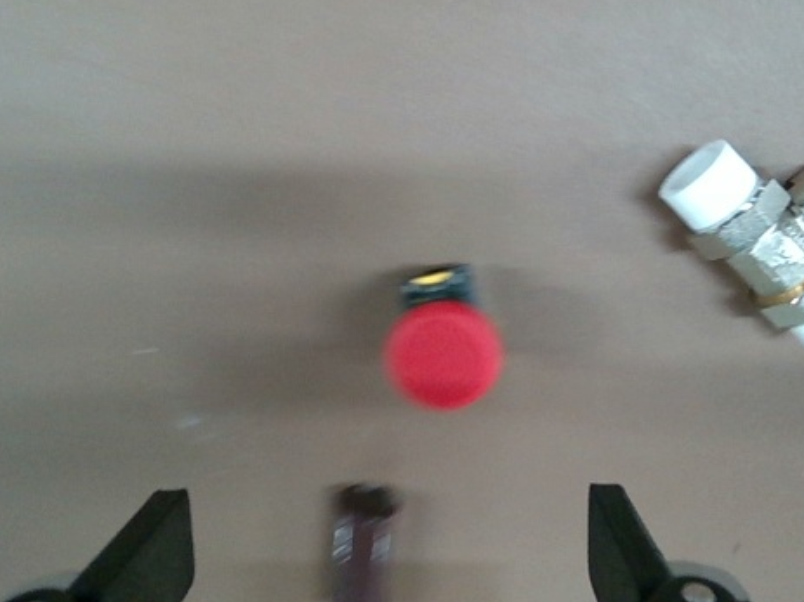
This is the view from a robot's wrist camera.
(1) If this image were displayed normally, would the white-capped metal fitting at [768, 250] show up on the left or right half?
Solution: right
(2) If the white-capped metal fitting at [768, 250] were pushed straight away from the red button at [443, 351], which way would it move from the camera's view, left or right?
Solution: right
